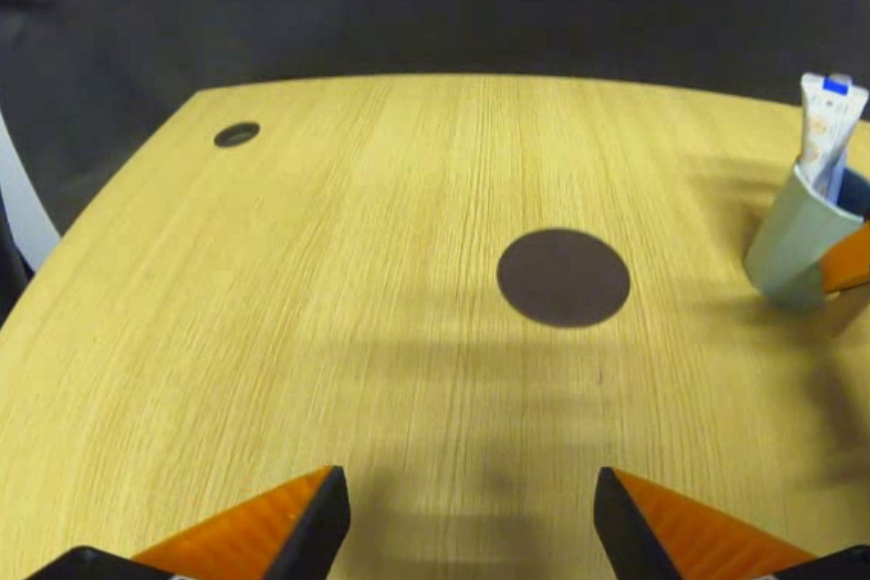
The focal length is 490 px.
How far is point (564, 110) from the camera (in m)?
0.49
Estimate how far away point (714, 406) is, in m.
0.24
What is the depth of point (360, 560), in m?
0.19
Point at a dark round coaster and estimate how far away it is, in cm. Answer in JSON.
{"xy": [564, 271], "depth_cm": 32.2}
